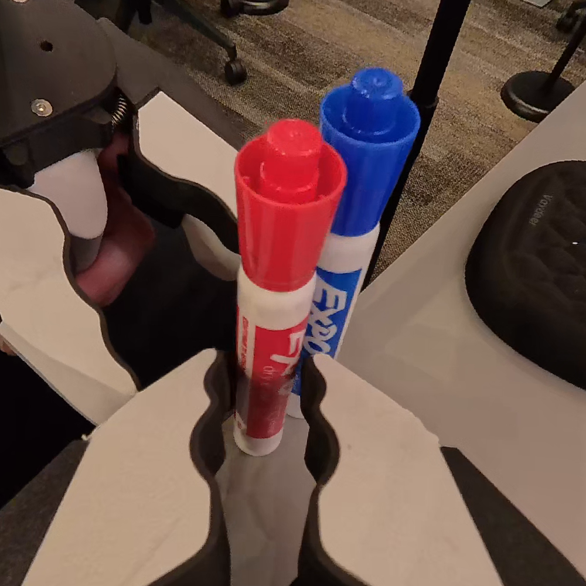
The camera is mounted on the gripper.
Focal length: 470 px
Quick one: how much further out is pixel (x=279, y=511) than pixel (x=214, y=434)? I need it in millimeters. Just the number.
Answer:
58
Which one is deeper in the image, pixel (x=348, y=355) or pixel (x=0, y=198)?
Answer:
pixel (x=348, y=355)
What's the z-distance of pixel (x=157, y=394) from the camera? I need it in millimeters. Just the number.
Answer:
102
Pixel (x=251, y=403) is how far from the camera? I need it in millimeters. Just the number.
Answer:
136
